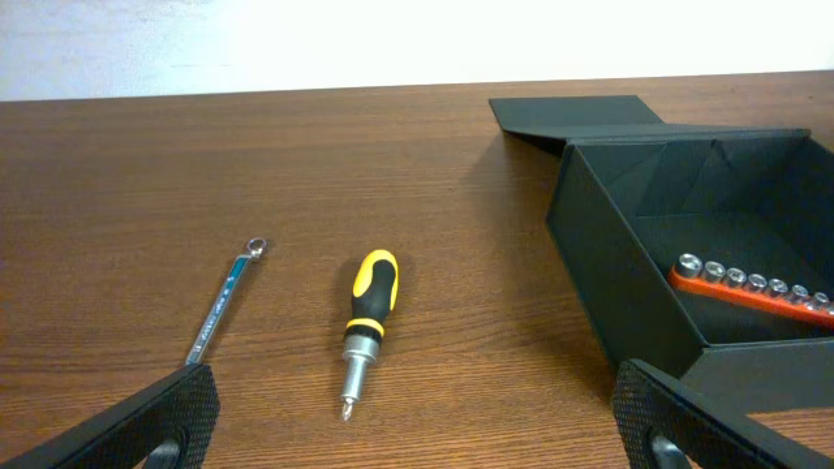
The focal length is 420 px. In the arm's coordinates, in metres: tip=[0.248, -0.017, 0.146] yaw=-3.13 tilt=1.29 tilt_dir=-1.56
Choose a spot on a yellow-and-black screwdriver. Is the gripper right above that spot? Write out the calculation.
Yellow-and-black screwdriver: at (374, 285)
Going straight down, the gripper lands: below the picture
Gap right in the picture ~ -0.027 m
Gap up in the picture ~ 0.138 m
Picture right, in the arm's axes = (cos(yaw), sin(yaw)) = (cos(-3.13), sin(-3.13)) = (-1.000, -0.012)
Picture up, in the arm's axes = (-sin(yaw), cos(yaw)) = (0.012, -1.000)
Move = gap right * picture right + gap up * picture up = -0.027 * (-1.000, -0.012) + 0.138 * (0.012, -1.000) = (0.029, -0.138) m
Goal = tip + move = (0.248, -0.017) + (0.029, -0.138) = (0.277, -0.155) m
Distance to move = sqrt(0.029**2 + (-0.138)**2) = 0.141 m
Lined up (within 0.02 m)? 0.141 >= 0.02, so no
